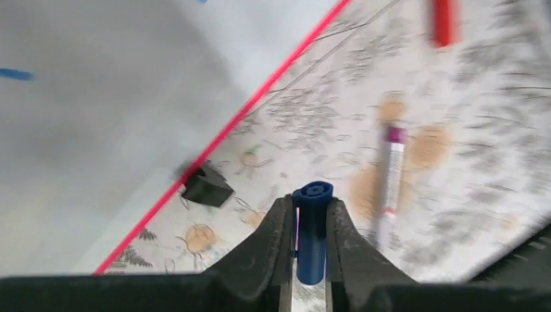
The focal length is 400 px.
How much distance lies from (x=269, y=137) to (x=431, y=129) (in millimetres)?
103

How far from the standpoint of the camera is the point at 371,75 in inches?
8.95

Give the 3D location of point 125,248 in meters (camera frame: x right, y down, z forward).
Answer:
(-0.079, 0.049, 0.220)

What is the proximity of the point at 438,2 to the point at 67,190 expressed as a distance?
20.4 centimetres

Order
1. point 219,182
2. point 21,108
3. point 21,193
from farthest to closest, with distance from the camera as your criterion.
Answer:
point 219,182
point 21,193
point 21,108

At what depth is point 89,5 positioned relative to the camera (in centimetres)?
11.4

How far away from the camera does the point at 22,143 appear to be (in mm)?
132

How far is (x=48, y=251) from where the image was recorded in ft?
0.580

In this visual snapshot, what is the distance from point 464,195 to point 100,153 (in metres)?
0.227

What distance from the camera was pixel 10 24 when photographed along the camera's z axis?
10.5cm

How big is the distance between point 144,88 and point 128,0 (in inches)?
1.38

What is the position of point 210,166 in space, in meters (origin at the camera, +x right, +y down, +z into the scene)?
(-0.036, 0.006, 0.230)

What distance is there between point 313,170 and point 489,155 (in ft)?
0.406

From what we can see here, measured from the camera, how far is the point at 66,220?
17.1 centimetres

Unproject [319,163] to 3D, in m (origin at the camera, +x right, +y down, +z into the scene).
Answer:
(0.027, 0.004, 0.241)

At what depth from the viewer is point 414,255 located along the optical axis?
0.901ft

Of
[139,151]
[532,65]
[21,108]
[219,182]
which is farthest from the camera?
[532,65]

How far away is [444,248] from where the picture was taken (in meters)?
0.277

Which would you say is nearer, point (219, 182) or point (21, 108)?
point (21, 108)

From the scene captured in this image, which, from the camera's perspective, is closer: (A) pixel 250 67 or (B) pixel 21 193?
(B) pixel 21 193

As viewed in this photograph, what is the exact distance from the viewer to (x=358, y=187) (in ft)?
0.821

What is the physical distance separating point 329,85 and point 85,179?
13.2 cm

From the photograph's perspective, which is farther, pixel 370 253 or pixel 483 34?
pixel 483 34
